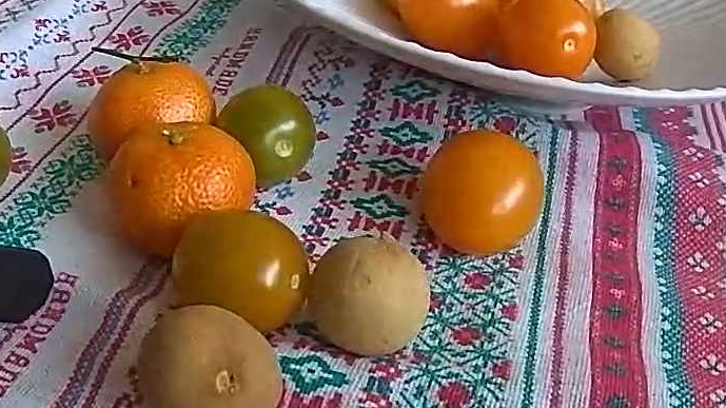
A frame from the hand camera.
1. open gripper how much for the orange tomato at [485, 188], in centimetres?
roughly 3.2 centimetres
2. Now find how far the white ribbed plate at [725, 35] is from the orange tomato at [485, 188]. Measure in centimetres.
roughly 15.2 centimetres
3. camera to the white ribbed plate at [725, 35] distance pls
Measure in centimetres.
roughly 25.5 centimetres
4. Along the viewing direction, how far away is the orange tomato at [485, 188], in centimetres?
roughly 19.4 centimetres
